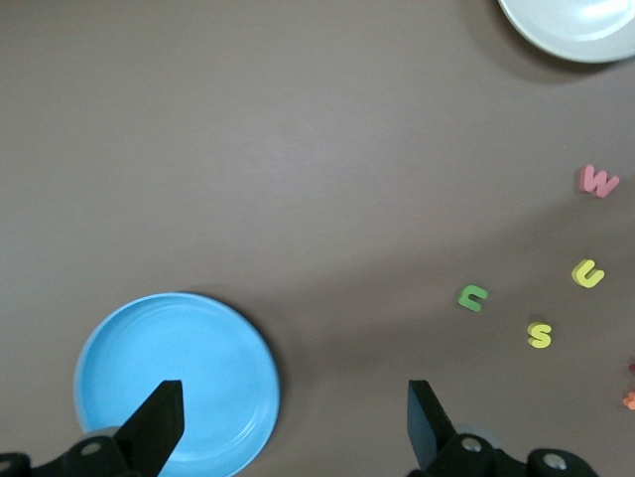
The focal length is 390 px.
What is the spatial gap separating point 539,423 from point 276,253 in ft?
1.062

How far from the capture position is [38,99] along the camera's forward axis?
0.374 metres

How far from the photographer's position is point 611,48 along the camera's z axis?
0.352 m

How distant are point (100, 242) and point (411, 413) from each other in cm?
35.9

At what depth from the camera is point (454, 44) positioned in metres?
0.366

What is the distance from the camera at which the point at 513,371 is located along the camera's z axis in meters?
0.391

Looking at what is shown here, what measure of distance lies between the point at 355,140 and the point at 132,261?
25.4 centimetres

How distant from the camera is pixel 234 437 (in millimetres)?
391

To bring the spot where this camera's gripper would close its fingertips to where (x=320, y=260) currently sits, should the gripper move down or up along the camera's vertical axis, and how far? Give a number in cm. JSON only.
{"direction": "up", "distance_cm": 4.4}

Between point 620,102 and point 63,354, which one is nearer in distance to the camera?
point 620,102

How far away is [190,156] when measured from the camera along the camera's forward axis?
37.7 centimetres

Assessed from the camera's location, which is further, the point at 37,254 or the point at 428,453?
the point at 37,254

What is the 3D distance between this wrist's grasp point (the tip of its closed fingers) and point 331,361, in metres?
0.236

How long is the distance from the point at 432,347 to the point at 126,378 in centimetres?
31.3

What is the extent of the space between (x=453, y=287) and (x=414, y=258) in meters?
0.050

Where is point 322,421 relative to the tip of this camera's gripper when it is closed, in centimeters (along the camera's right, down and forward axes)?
(1.3, 12.3, 23.3)

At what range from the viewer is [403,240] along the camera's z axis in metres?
0.381

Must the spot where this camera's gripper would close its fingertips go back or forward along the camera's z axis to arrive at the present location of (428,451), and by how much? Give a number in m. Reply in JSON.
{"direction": "back", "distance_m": 0.043}

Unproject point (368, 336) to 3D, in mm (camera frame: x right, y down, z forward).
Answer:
(49, 95, 389)

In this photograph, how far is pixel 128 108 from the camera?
0.374 m

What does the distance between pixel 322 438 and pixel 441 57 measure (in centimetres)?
40.0

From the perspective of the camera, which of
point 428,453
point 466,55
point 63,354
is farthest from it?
point 63,354

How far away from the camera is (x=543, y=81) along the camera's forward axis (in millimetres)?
367

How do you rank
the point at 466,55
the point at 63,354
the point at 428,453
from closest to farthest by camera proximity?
the point at 428,453 → the point at 466,55 → the point at 63,354

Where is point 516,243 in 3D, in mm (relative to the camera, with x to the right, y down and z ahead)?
(195, 1, 380)

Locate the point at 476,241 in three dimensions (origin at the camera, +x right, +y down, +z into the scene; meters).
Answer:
(0.155, -0.001, 0.381)
